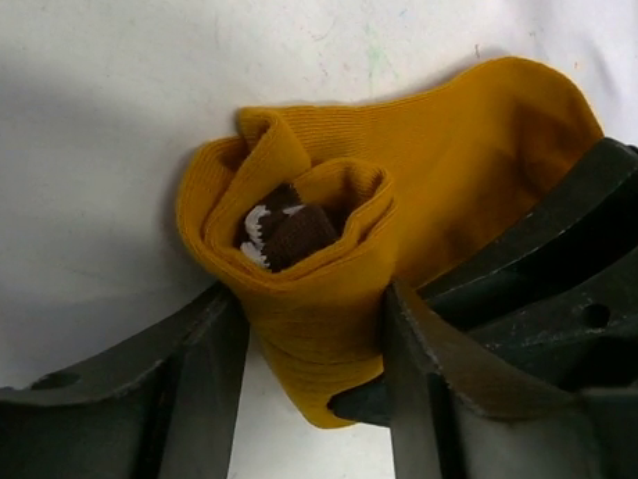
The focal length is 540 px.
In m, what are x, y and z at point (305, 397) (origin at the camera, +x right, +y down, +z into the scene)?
(-0.004, 0.046, 0.159)

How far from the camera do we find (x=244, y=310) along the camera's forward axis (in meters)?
0.14

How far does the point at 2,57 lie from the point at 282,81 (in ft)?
0.22

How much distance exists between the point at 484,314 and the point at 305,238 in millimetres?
75

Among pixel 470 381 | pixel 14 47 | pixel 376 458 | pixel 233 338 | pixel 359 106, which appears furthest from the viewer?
pixel 376 458

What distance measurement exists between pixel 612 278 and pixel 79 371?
13.8 cm

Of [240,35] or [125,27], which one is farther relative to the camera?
[240,35]

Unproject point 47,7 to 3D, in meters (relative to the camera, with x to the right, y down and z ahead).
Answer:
(-0.052, -0.044, 0.102)

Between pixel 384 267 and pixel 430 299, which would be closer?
pixel 384 267

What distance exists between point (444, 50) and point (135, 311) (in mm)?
140

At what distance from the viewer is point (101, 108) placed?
0.12m

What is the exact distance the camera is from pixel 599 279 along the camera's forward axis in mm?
153

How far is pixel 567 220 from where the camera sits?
0.17 meters

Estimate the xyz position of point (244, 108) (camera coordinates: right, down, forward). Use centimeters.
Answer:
(-1.9, -3.4, 13.9)

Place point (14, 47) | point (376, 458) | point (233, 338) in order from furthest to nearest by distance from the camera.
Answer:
1. point (376, 458)
2. point (233, 338)
3. point (14, 47)

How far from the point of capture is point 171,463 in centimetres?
7.9

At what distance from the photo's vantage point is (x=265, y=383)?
0.17 metres

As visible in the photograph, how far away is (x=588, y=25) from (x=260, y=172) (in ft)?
0.78

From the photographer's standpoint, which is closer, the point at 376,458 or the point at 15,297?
the point at 15,297

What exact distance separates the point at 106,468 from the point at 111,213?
0.07 metres

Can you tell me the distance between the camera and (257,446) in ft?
0.59

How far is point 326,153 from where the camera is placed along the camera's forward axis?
0.16 meters

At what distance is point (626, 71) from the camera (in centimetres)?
34.1
